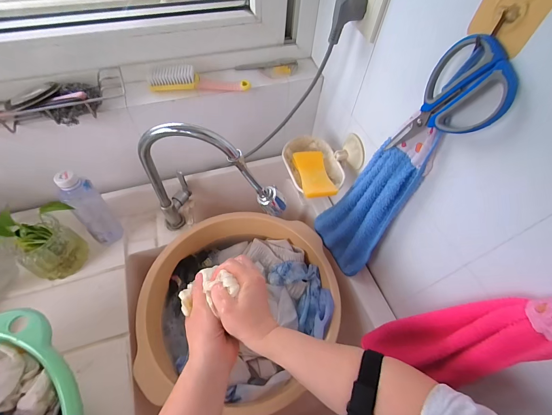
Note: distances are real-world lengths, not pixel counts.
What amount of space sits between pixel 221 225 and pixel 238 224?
4.1cm

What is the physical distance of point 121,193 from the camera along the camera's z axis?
641mm

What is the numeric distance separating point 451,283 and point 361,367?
6.91 inches

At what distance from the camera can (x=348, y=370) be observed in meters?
0.300

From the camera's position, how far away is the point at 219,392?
31.7cm

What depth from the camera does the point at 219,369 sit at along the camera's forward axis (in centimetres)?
32.6

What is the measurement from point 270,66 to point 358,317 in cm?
54.4

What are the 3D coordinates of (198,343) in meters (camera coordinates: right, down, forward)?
(-0.097, 0.169, 0.339)

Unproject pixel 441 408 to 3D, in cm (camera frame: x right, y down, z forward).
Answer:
(15.6, 18.9, 25.6)

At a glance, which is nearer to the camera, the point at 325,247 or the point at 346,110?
the point at 346,110

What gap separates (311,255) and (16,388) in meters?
0.496

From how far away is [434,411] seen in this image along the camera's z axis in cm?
25.8

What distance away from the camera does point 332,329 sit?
499mm

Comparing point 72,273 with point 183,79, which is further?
point 72,273

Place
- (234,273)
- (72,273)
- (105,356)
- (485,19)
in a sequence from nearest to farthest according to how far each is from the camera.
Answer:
(485,19), (234,273), (105,356), (72,273)

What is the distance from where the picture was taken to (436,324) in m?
0.346

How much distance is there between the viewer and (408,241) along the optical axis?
1.408 feet

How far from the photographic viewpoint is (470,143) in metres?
0.295

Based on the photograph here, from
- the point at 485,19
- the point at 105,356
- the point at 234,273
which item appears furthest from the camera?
the point at 105,356

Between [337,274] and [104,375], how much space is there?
1.523 feet

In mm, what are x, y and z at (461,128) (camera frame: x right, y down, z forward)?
(193, -82, 282)

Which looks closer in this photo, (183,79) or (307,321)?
(183,79)

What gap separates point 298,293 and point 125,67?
1.807 ft
